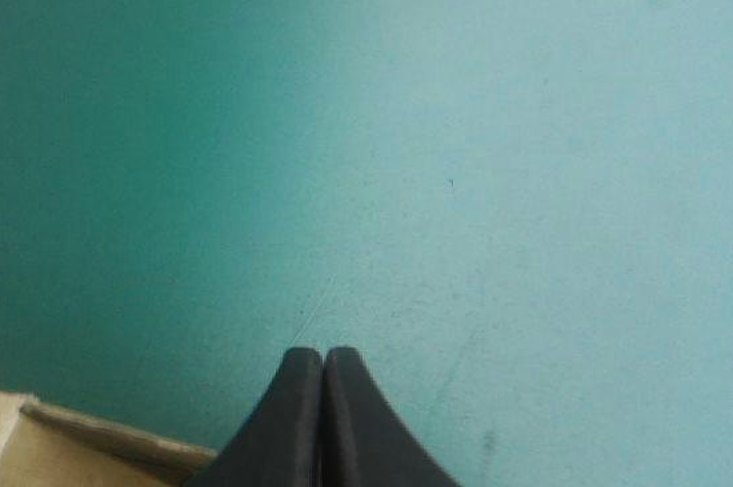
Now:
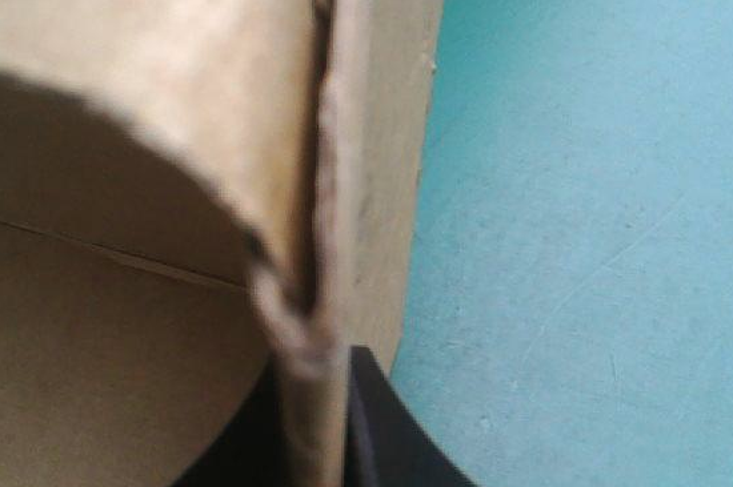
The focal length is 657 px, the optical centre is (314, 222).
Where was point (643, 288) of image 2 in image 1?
hidden
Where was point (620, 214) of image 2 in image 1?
[292, 316]
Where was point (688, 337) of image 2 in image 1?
hidden
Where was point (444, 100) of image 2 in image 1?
[168, 263]
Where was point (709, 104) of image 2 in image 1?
[334, 218]
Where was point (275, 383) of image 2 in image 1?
on the gripper
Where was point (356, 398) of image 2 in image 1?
on the gripper
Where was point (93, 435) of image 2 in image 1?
out of view
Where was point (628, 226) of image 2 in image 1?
[297, 323]
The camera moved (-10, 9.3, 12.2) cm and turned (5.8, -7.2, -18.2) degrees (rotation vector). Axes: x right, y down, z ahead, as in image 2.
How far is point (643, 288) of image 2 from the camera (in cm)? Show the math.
Match in image 1: hidden, so can't triangulate
Depth ≈ 22.8 cm
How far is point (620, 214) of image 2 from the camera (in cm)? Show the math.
Match in image 1: (292, 316)
Lens distortion: small
With the camera's turn undone = (292, 316) rotated by (-5.8, 7.2, 18.2) degrees = (334, 385)
Shift in x = 334 − 620 = -286 px
Pixels from centre = 334 − 314 = 20 px
Depth = (focal length × move right − pixels from centre × move ahead) / shift = (657 × (-10) − 20 × 12.2) / (-286) = (-6570 − 244) / (-286) = -6814 / (-286) = 23.8 cm
